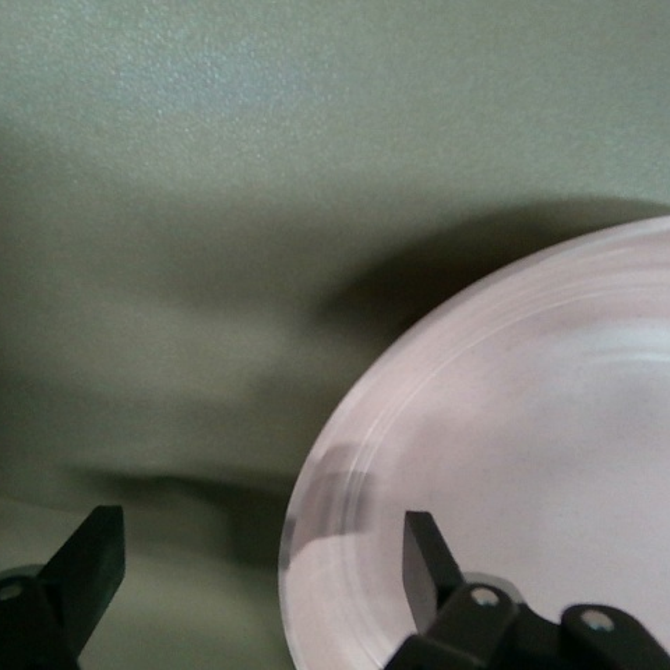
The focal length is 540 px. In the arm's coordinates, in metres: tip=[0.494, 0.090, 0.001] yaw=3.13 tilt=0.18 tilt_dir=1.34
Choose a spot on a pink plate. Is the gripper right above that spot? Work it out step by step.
Pink plate: pixel (554, 412)
Going straight down, the gripper lands at: (265, 534)
Error right in the picture ≈ 0.084 m
Error up in the picture ≈ 0.042 m
Picture right, in the arm's axes = (cos(yaw), sin(yaw)) = (cos(3.13), sin(3.13)) = (-1.000, 0.012)
Picture up, in the arm's axes = (-sin(yaw), cos(yaw)) = (-0.012, -1.000)
Move = error right × picture right + error up × picture up = 0.084 × (-1.000, 0.012) + 0.042 × (-0.012, -1.000) = (-0.085, -0.041) m
Goal = tip + move = (0.494, 0.090) + (-0.085, -0.041) = (0.409, 0.049) m
Length of the move = √((-0.085)² + (-0.041)²) = 0.094 m
Lined up (within 0.02 m)? 0.094 ≥ 0.02, so no
